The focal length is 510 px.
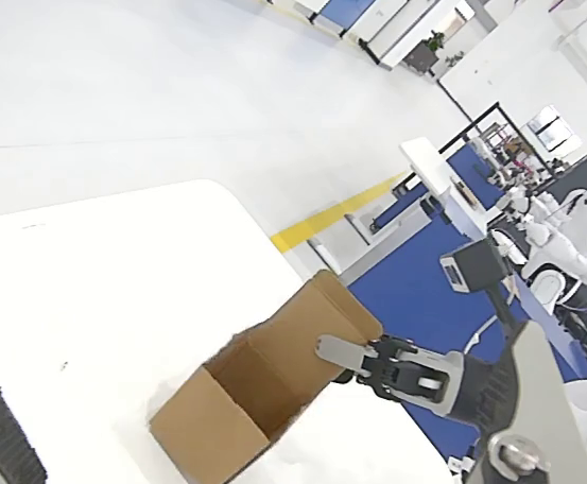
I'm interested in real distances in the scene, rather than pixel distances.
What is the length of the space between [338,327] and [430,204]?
103.7cm

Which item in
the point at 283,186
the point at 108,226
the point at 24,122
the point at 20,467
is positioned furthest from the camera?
the point at 283,186

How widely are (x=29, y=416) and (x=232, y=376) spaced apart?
0.555ft

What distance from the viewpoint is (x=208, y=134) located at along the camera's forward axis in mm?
2602

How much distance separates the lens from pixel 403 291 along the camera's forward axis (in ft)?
4.302

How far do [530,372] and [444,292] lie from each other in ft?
3.986

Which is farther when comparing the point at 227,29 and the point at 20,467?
the point at 227,29

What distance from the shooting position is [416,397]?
0.394m

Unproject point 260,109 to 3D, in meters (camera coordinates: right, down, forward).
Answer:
(-0.214, -0.846, 3.410)

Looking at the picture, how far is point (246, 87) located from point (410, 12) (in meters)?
3.637

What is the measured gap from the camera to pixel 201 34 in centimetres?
351.5

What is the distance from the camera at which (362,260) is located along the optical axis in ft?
5.072

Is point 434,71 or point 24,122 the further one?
point 434,71

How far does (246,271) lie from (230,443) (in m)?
0.323

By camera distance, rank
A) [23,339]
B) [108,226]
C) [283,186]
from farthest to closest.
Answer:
[283,186] → [108,226] → [23,339]

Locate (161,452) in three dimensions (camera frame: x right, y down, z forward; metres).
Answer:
(-0.111, 0.177, 0.405)

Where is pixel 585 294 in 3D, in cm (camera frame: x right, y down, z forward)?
(145.3, 26.0, 255.0)

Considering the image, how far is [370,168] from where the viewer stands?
14.473ft

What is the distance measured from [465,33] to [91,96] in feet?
20.008

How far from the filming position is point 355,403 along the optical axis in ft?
2.204

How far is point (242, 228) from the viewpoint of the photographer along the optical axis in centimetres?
75.2

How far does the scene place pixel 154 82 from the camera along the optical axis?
8.286ft

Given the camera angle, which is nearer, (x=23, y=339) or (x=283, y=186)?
(x=23, y=339)
